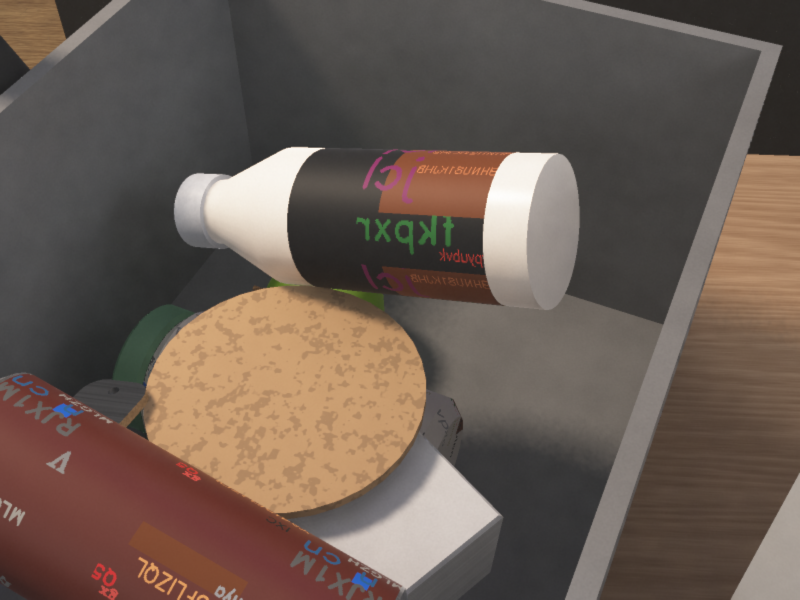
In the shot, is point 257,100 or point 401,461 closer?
point 401,461

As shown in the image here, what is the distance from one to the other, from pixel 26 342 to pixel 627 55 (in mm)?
279

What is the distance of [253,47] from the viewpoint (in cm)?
49.9

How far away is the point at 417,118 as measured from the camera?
48.7 centimetres

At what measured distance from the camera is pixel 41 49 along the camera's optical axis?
230.6 cm

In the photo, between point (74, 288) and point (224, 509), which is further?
point (74, 288)

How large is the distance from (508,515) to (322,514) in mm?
140

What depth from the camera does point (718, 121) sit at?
418mm

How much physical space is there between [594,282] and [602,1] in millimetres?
428

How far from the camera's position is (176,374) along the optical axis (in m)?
0.351

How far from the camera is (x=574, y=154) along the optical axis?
46.2 cm

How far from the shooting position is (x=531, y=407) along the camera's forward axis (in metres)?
0.479

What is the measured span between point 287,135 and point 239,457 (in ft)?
0.817

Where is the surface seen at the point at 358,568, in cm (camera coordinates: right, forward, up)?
(-1.1, 27.1, -7.3)

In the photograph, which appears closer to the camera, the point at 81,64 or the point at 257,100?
the point at 81,64

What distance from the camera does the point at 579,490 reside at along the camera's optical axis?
0.449 metres

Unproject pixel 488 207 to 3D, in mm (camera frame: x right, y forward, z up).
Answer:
(29, 321, 30)
